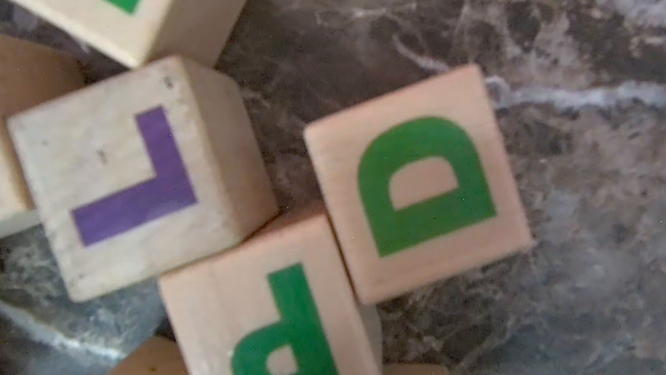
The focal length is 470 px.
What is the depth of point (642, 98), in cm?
10.4
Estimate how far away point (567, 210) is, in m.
0.105
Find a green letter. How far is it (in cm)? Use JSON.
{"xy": [297, 334], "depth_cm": 7.6}
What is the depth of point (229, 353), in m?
0.076
